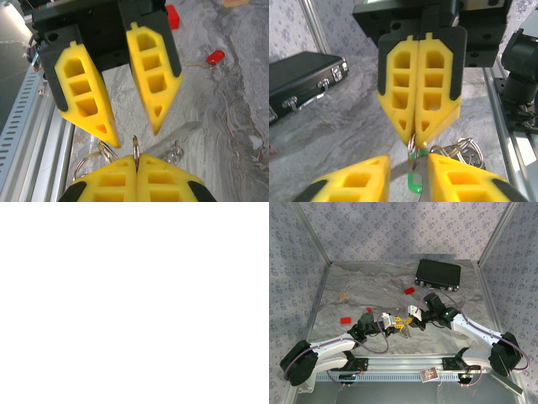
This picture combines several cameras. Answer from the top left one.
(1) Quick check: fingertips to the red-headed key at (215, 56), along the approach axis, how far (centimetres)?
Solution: 27.5 centimetres
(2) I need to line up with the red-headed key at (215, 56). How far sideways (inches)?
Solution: 6.6 inches right
